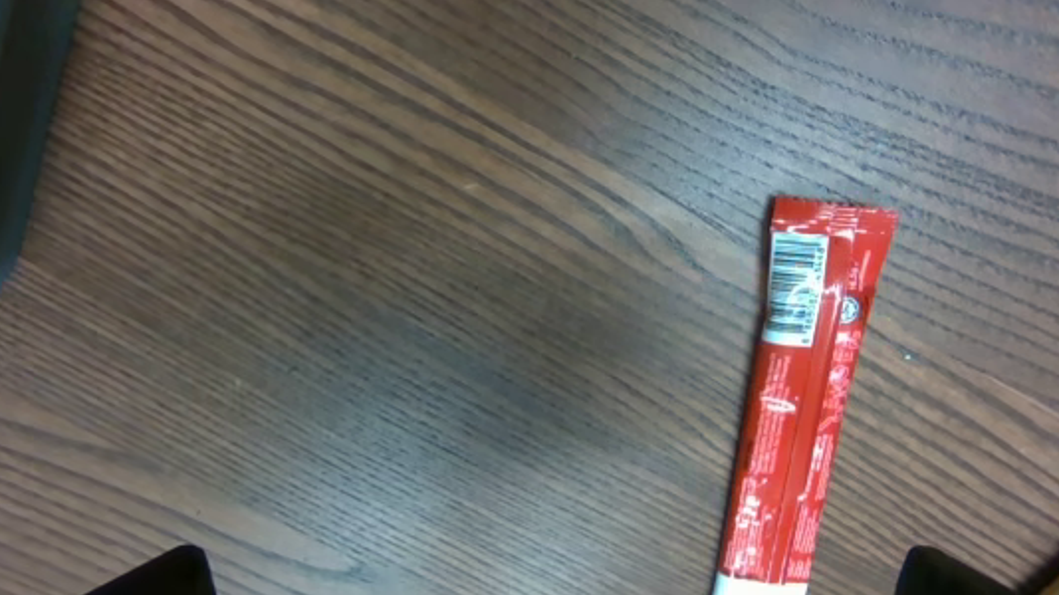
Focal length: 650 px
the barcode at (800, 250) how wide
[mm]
Just about 15 millimetres.

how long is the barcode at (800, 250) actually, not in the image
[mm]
Around 33 millimetres, longest side.

